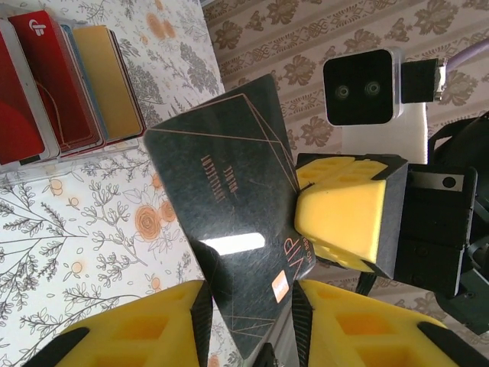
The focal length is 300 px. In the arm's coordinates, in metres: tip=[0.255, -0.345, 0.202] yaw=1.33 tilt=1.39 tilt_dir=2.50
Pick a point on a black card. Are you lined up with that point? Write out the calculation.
Black card: at (221, 191)
Going straight down, the gripper lands at: (235, 296)
Error right in the picture: about -0.024 m
Error up in the picture: about 0.023 m
Picture right, in the arm's axes = (cos(yaw), sin(yaw)) = (cos(1.33), sin(1.33)) = (0.238, 0.971)
Picture up, in the arm's axes = (-sin(yaw), cos(yaw)) = (-0.971, 0.238)
Move = error right * picture right + error up * picture up = -0.024 * (0.238, 0.971) + 0.023 * (-0.971, 0.238) = (-0.028, -0.018) m
New position = tip + move = (0.255, -0.345) + (-0.028, -0.018) = (0.227, -0.363) m
Distance to move = sqrt((-0.028)^2 + (-0.018)^2) = 0.033 m
Lined up (within 0.02 m)? 0.033 >= 0.02, so no
